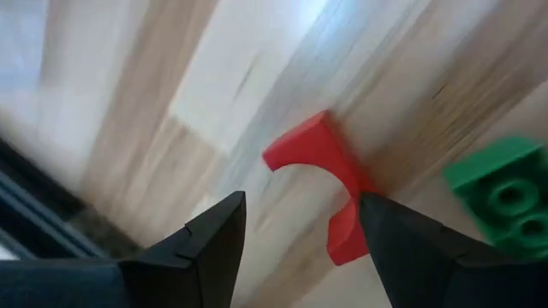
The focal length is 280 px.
- Were the green block seen at column 497, row 179 dragged directly away from the gripper, would it drift right or left in this view?
[A] right [B] left
- A
- After a left-right flip of the image, is the red block seen at column 311, row 145 to the right or left of the green block seen at column 497, row 179?
[A] right [B] left
- A
